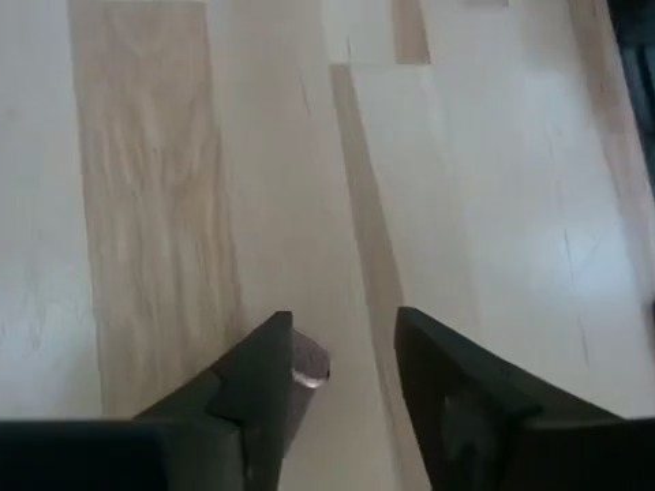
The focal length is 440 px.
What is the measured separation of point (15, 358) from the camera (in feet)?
0.415

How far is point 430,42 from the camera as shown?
0.598ft

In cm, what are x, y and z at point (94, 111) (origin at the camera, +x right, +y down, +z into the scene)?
(-7.7, -4.5, 14.3)

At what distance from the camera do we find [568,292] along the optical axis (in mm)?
182

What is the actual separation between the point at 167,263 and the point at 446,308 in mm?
101

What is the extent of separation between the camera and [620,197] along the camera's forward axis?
0.647 ft

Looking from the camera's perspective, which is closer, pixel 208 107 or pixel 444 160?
pixel 208 107

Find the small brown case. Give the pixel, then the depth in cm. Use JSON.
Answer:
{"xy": [309, 360], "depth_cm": 14.4}

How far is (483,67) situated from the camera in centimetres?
18.8

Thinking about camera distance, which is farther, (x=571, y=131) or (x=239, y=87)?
(x=571, y=131)

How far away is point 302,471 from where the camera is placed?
0.144 meters

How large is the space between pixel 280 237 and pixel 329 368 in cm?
4.8

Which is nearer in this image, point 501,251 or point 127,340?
point 127,340

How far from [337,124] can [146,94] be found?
6.8 centimetres

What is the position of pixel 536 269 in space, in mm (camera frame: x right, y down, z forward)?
(84, 10, 180)

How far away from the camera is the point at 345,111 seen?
0.550 feet

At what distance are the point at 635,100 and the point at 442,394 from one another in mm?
200

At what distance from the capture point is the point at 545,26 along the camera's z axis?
20.0 centimetres
